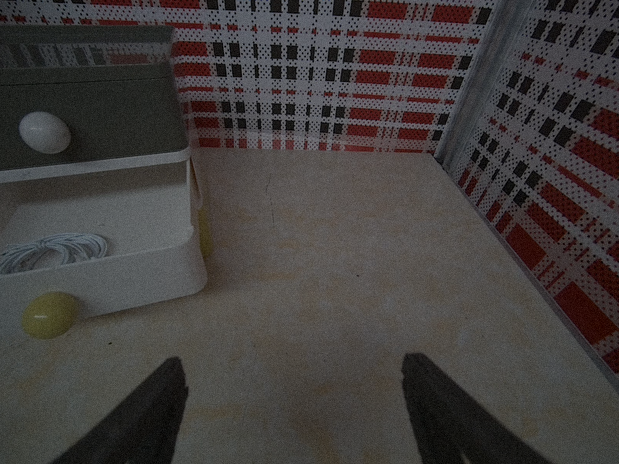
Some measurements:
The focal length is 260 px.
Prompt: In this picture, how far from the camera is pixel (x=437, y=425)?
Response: It's about 89 mm away.

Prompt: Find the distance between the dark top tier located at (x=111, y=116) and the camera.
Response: That's 206 mm.

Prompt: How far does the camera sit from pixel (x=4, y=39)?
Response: Approximately 268 mm.

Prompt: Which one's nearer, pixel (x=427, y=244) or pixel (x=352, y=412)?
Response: Pixel (x=352, y=412), by the look of it.

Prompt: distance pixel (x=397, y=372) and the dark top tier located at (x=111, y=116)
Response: I'd say 343 mm.

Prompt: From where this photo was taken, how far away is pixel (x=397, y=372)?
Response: The camera is 268 mm from pixel (x=397, y=372).

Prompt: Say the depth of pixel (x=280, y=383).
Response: 249 mm or so.

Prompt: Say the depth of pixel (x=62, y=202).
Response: It's about 272 mm away.

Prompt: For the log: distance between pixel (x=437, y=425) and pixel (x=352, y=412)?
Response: That's roughly 177 mm.

